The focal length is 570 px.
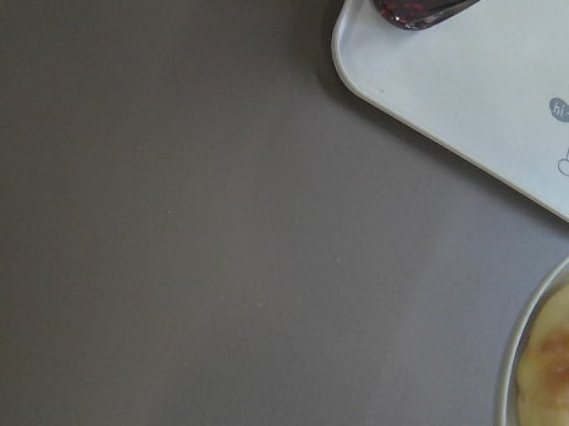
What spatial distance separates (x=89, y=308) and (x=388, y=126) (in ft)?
0.747

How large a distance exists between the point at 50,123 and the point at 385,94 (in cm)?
21.6

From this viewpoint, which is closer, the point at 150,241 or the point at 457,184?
the point at 150,241

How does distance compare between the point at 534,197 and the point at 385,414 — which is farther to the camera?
the point at 534,197

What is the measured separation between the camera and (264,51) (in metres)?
0.360

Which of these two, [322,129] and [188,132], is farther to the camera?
[322,129]

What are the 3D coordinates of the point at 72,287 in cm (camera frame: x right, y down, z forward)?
(-11.8, 4.2, 31.4)

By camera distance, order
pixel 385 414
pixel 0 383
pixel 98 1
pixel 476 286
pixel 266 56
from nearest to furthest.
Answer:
pixel 0 383, pixel 98 1, pixel 266 56, pixel 385 414, pixel 476 286

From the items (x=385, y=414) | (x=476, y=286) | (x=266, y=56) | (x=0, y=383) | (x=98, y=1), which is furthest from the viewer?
(x=476, y=286)

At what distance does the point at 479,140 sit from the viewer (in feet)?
1.396

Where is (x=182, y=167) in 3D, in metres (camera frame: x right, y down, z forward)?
(-0.061, -0.027, 0.338)

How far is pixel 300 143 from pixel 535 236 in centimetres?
21.1

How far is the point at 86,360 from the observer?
1.036ft

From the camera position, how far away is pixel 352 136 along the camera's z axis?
1.259ft

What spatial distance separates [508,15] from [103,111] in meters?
0.309

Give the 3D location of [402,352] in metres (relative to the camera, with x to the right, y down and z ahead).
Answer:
(0.083, 0.098, 0.398)

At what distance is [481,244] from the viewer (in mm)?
426

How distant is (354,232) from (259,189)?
74 mm

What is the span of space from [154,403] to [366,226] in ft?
0.584

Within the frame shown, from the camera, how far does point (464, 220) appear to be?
16.53 inches

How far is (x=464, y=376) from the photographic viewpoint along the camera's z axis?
0.419m

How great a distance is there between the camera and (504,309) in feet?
1.424

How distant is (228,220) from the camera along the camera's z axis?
0.349m
